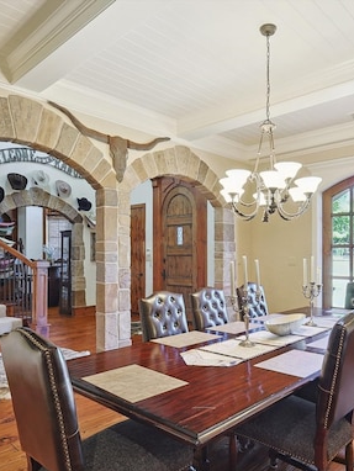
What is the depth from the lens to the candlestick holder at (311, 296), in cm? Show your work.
Opposite edges: (313, 281), (307, 324)
Real size across the line of sight ~ 31.2 cm
Size in the image = sqrt((313 - 307)**2 + (324 - 281)**2) = 43 px
Focal length ~ 380 px
Distance from the camera = focal length * real size / size in the image = 380 * 31.2 / 43 = 275.7 cm
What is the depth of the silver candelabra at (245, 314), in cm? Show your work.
Opposite edges: (238, 288), (246, 347)
Real size across the line of sight ~ 34.6 cm
Size in the image = sqrt((246 - 238)**2 + (347 - 288)**2) = 60 px
Distance from the camera = focal length * real size / size in the image = 380 * 34.6 / 60 = 219.1 cm
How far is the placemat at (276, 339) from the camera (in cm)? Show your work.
Opposite edges: (250, 334), (300, 341)
Real size across the line of sight ~ 33.1 cm
Size in the image = sqrt((300 - 250)**2 + (341 - 334)**2) = 50 px
Distance from the camera = focal length * real size / size in the image = 380 * 33.1 / 50 = 251.6 cm
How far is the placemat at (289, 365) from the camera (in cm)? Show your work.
Opposite edges: (258, 362), (318, 374)
Real size across the line of sight ~ 31.5 cm
Size in the image = sqrt((318 - 258)**2 + (374 - 362)**2) = 61 px
Distance from the camera = focal length * real size / size in the image = 380 * 31.5 / 61 = 196.2 cm
